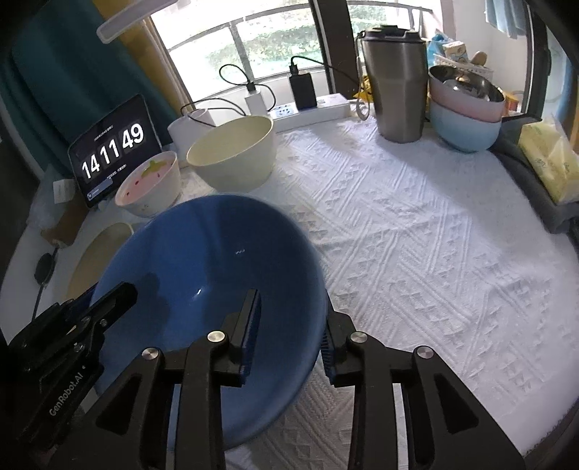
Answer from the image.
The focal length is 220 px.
Prompt: How much depth separates pixel (227, 178) from pixel (112, 145), in cm?
Response: 10.9 centimeters

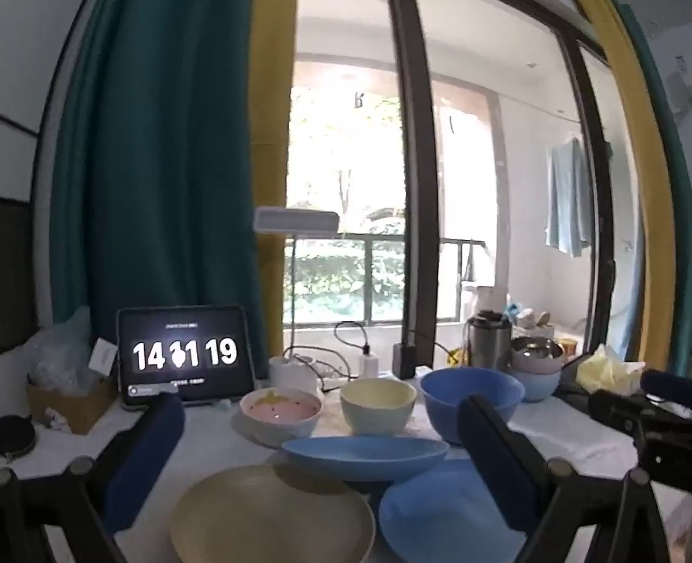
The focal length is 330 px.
Prompt: How much depth separates pixel (109, 470) from pixel (515, 183), in cm?
Response: 233.2 centimeters

